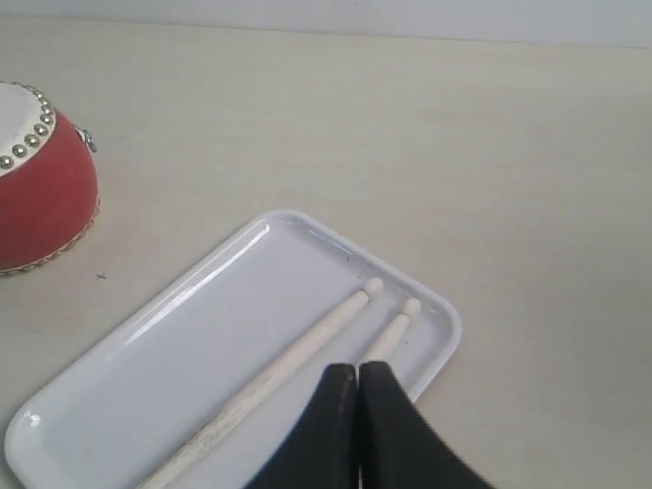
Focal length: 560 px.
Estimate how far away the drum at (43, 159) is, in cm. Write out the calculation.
Actual span ≈ 12.9 cm
Endpoints: (43, 94), (43, 263)
Span in pixels = 263 - 94 = 169 px
Depth = focal length · actual span / span in pixels = 560 · 12.9 / 169 = 42.7 cm
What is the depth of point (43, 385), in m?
0.381
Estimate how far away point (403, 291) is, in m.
0.407
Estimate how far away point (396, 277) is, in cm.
40.9
